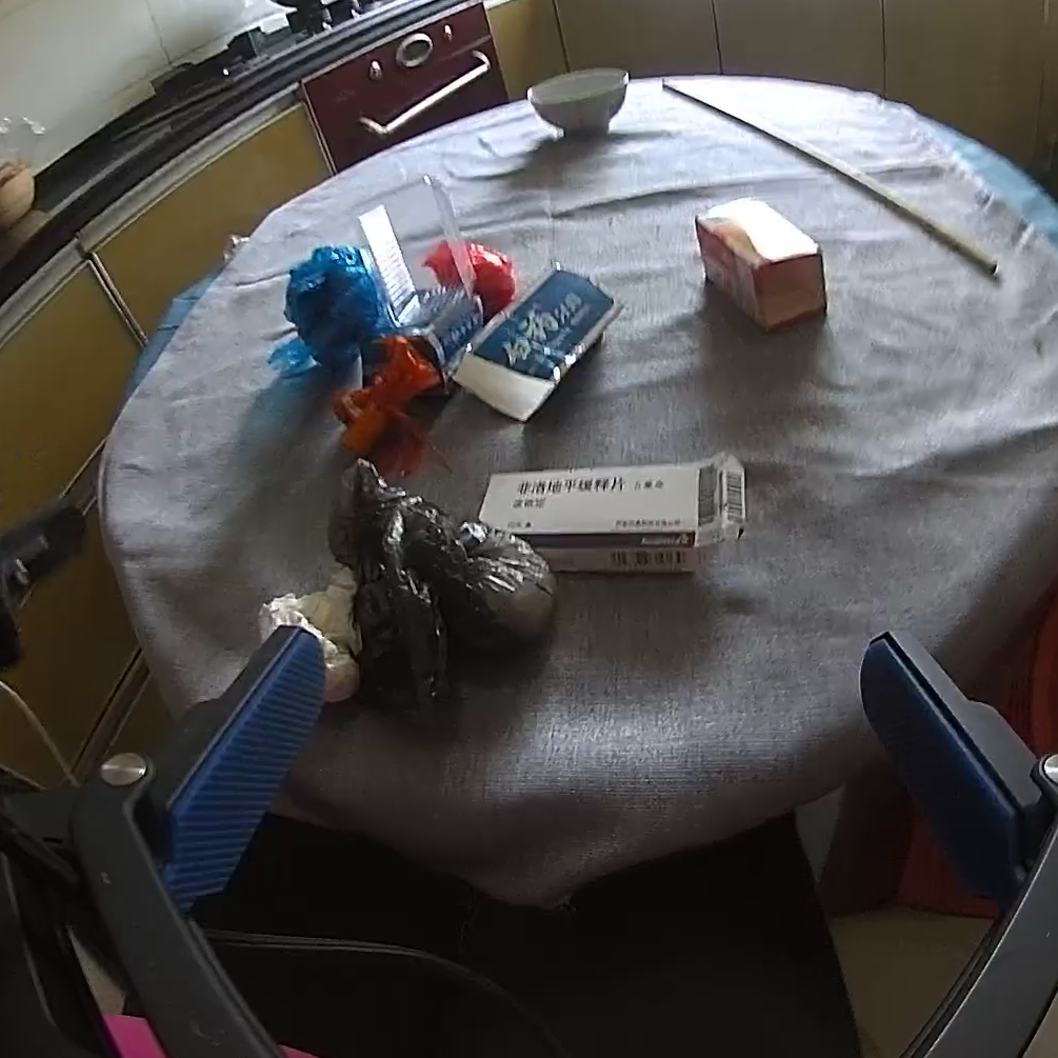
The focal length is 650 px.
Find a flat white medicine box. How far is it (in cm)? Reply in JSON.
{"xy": [614, 518], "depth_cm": 28.3}
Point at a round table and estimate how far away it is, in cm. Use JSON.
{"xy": [892, 374], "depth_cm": 33.4}
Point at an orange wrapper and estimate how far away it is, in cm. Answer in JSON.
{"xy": [386, 393], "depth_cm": 35.4}
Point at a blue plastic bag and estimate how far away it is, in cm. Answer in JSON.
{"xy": [331, 304], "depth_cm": 36.6}
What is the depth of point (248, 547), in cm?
33.3
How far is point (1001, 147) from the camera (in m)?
1.275
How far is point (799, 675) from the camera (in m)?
0.232
